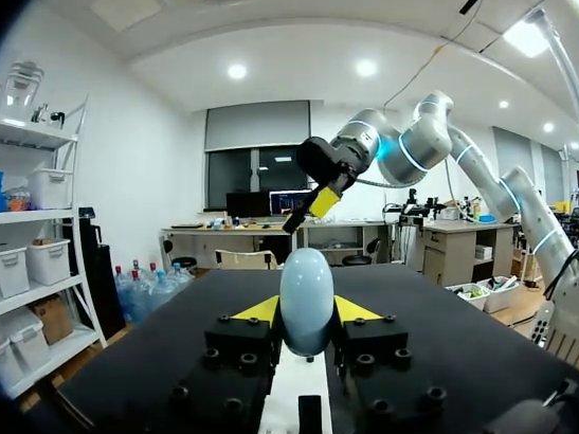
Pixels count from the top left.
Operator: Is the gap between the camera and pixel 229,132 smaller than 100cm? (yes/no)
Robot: No.
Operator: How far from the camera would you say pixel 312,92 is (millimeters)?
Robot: 2650mm.
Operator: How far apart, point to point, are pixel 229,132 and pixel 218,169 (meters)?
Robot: 0.578m.
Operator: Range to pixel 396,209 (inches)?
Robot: 89.2in.
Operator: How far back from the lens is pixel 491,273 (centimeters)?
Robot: 145.2cm.
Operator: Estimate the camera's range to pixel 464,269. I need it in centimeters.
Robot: 148.2cm.
